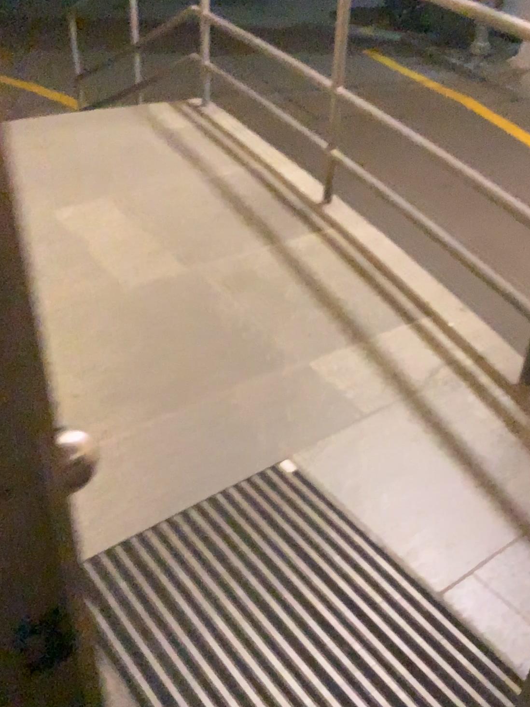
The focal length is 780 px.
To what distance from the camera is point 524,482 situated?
6.47 ft

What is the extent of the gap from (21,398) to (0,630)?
14cm

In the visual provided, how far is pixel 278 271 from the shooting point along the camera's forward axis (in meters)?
2.83

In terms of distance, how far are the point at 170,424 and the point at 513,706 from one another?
144cm

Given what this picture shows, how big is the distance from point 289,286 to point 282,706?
5.14 feet

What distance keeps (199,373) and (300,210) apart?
121 centimetres

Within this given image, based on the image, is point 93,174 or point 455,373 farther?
point 93,174

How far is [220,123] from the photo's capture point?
4.06m

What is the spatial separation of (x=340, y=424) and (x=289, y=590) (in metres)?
0.58

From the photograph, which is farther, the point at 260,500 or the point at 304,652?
the point at 260,500

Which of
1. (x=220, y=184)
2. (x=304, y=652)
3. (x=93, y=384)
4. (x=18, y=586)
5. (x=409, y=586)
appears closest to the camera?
(x=18, y=586)

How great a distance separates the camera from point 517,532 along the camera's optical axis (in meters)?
1.84

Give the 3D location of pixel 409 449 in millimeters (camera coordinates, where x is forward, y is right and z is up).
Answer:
(2059, 384, -255)

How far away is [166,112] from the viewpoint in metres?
4.20

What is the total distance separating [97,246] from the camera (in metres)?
2.94

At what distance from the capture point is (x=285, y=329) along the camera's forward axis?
2.52 metres

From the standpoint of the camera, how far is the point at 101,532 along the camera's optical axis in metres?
1.82

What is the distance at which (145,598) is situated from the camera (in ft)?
5.42

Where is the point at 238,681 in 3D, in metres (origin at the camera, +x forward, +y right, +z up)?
(1.51, -0.05, -0.63)

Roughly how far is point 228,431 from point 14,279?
6.01ft

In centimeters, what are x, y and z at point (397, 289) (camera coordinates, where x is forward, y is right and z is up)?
(273, 47, 22)

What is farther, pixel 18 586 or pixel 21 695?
pixel 21 695

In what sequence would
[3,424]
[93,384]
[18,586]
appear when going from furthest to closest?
[93,384], [18,586], [3,424]
